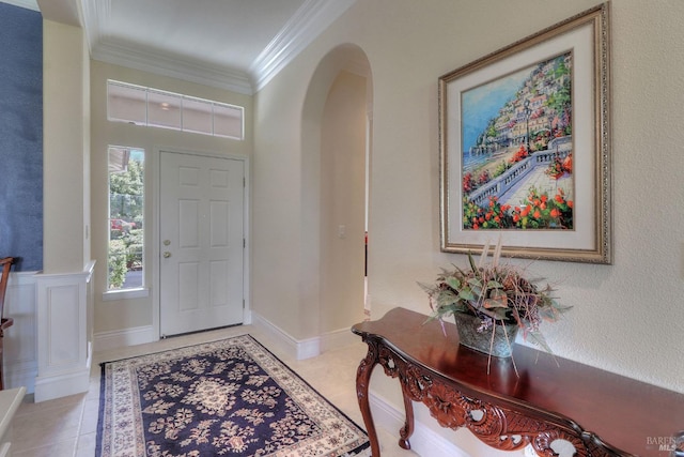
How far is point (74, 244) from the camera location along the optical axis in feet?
7.98

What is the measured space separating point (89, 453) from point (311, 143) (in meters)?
2.57

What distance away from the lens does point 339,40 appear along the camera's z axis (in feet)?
8.10

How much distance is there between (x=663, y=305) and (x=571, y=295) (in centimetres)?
25

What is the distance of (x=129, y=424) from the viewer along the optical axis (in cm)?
201

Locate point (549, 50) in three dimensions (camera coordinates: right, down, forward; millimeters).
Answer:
(789, -673, 1235)

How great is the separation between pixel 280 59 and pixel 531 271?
9.91ft

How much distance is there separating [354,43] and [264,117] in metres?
1.68

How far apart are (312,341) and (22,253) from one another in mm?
2381

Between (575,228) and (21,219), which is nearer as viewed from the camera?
(575,228)

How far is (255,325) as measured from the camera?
3885mm

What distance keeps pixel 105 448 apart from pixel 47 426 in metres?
0.53

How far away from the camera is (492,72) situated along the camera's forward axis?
1.43 meters

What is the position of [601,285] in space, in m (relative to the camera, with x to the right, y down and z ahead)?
(0.90, 0.20, 1.13)

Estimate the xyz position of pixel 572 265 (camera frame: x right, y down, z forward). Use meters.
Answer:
(0.85, 0.14, 1.21)

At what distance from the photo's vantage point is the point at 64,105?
240 cm

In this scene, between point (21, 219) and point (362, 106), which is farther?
point (362, 106)

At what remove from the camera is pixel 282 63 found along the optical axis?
326 centimetres

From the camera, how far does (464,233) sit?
157 centimetres

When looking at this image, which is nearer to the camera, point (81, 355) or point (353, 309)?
point (81, 355)

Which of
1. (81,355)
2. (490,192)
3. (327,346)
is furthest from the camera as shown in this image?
(327,346)

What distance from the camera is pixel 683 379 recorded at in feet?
3.18

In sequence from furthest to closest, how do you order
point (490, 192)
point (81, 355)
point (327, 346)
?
point (327, 346) > point (81, 355) > point (490, 192)
